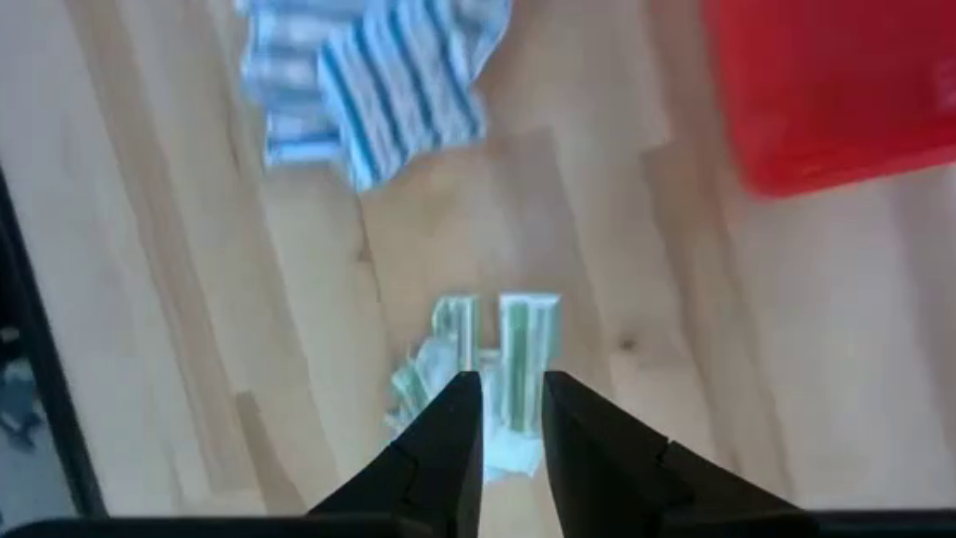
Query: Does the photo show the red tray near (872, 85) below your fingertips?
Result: No.
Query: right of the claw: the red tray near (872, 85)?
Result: Yes.
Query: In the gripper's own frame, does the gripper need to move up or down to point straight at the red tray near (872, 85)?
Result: up
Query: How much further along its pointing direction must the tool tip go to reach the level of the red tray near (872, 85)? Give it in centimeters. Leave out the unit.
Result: 11.4
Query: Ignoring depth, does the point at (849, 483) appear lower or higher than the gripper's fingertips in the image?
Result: Lower.
